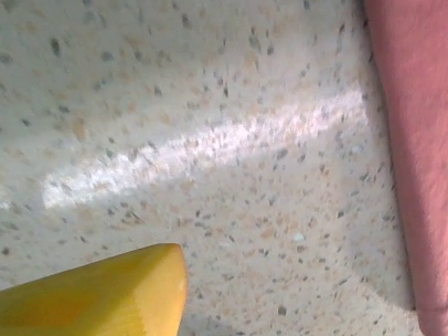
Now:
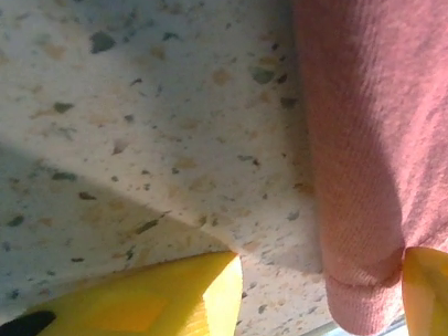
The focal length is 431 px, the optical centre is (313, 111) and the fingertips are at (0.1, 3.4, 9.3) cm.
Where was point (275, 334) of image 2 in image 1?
out of view
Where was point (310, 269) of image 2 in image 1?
[406, 308]
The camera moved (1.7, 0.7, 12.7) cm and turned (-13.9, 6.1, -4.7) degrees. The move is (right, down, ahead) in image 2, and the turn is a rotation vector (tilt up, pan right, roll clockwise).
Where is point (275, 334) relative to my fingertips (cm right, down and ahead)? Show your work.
Match in image 1: out of view, so can't triangulate
Estimated depth ~ 11.7 cm
Right of the camera = (x - centre x) * depth / focal length = (275 - 313) * 11.7 / 431 = -1.0 cm
Down from the camera = (y - centre y) * depth / focal length = (334 - 111) * 11.7 / 431 = 6.1 cm
From the fingertips = (right, down, depth) - fingertips = (-1.0, 6.1, 11.7) - (0.1, 3.4, 9.3) = (-1.1, 2.7, 2.4) cm
If I closed now, would that point be between the fingertips? no
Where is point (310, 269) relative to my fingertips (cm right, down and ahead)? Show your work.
Match in image 1: (406, 308)
Lens distortion: small
Without the rotation = (406, 308) rotated by (13.9, -6.1, 4.7) degrees = (343, 195)
Parallax in y = 195 - 269 = -74 px
Pixels from centre = 195 - 111 = 84 px
Depth = (focal length * move down - pixels from centre * move ahead) / parallax = (431 * 0.7 - 84 * 12.7) / (-74) = (301.7 - 1066.8) / (-74) = -765.1 / (-74) = 10.3 cm
Right of the camera = (x - centre x) * depth / focal length = (310 - 313) * 10.3 / 431 = -0.1 cm
Down from the camera = (y - centre y) * depth / focal length = (269 - 111) * 10.3 / 431 = 3.8 cm
From the fingertips = (right, down, depth) - fingertips = (-0.1, 3.8, 10.3) - (0.1, 3.4, 9.3) = (-0.2, 0.4, 1.0) cm
If I closed now, would that point be between the fingertips? maybe
